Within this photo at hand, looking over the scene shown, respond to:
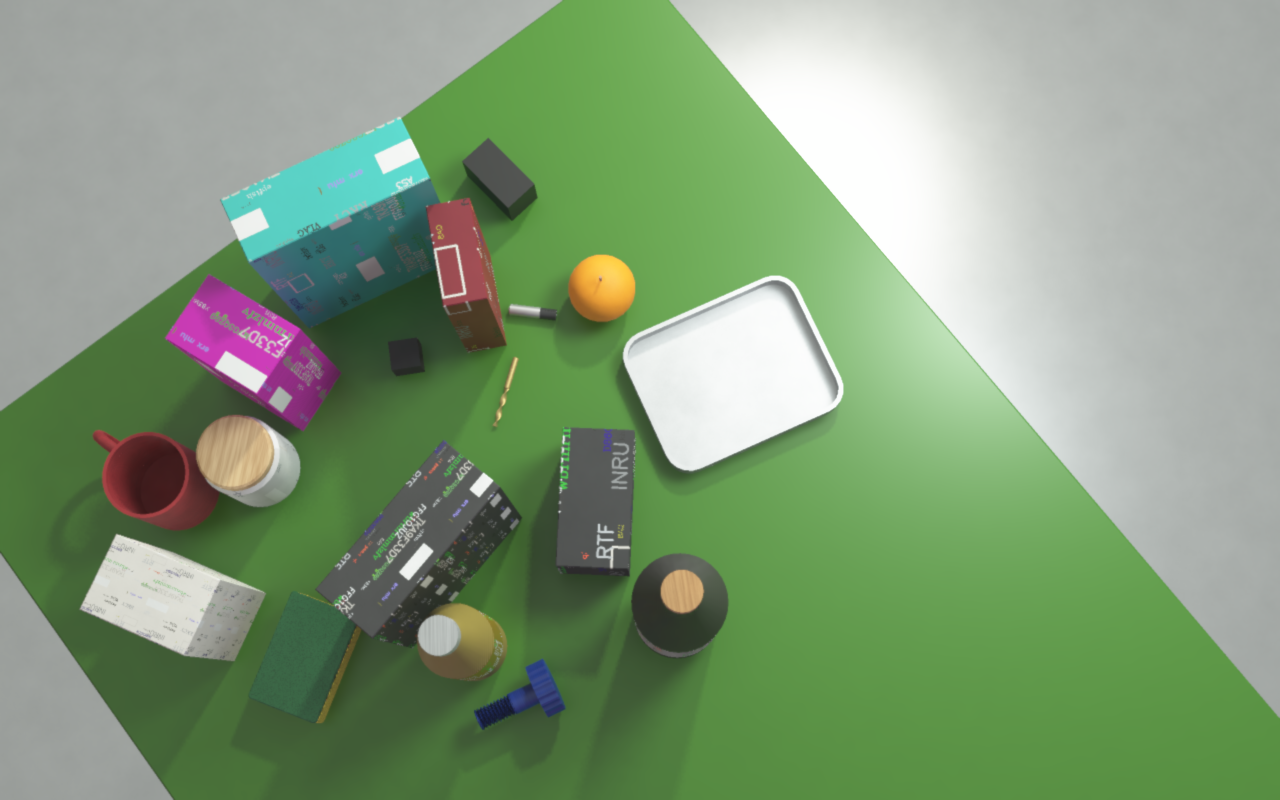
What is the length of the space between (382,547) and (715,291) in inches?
16.73

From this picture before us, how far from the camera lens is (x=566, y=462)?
1.347m

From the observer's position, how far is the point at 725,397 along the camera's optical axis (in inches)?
56.27

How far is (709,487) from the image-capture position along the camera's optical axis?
4.647 ft

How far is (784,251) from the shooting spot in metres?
1.459

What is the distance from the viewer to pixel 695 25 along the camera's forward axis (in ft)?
8.007

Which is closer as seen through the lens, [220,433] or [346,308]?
[220,433]

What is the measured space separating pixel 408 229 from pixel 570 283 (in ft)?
0.537

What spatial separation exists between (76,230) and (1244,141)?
1802 mm

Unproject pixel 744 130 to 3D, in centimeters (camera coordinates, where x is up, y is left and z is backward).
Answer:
(25.7, -10.0, -148.3)

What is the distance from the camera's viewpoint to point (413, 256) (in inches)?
55.04

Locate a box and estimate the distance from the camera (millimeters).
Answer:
(596, 501), 1340 millimeters

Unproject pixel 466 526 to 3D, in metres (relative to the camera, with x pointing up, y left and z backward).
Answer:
(-0.098, 0.135, -1.208)

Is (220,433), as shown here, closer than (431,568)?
No

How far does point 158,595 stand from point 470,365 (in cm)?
35.4

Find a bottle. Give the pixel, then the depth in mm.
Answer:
(461, 643), 1192 mm

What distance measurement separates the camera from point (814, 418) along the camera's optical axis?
1.415 metres

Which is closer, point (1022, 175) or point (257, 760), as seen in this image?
point (257, 760)

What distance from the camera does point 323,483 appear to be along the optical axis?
4.662 feet
